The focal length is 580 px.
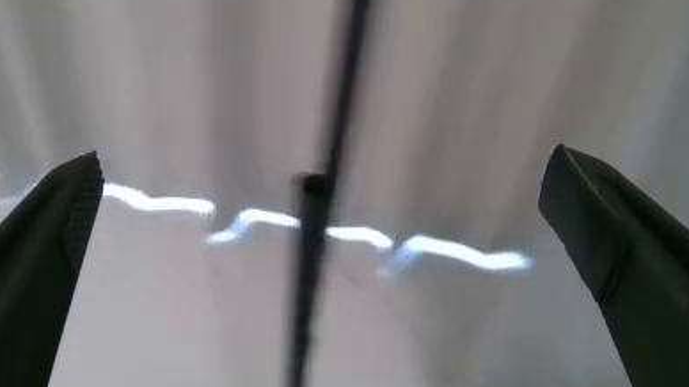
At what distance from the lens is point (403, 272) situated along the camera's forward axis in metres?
1.35

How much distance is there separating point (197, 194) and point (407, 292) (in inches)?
21.16

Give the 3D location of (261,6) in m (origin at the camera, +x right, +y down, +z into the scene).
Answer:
(-0.158, -0.353, 1.073)

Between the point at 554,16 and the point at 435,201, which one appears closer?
the point at 554,16

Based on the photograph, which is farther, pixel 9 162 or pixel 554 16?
pixel 9 162

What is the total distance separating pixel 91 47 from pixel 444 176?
31.40 inches

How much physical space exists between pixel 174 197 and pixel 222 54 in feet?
1.46

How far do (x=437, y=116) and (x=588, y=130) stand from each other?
296mm

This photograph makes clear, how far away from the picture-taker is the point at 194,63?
110.9cm

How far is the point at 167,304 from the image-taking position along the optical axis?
1.22 metres

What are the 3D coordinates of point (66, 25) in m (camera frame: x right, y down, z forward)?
(-0.550, -0.332, 1.077)

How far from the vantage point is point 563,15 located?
103.9 centimetres

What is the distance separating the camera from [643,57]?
1.08 metres

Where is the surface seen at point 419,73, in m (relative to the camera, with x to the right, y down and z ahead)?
(0.134, -0.222, 1.093)

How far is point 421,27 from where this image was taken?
1.04m

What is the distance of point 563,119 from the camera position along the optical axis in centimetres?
118.8

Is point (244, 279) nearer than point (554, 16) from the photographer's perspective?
No

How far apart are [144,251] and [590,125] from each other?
0.99 m

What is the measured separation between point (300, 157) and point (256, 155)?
10.6 centimetres

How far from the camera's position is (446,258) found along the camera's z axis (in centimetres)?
139.9

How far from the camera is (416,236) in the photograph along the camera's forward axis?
143.1 cm
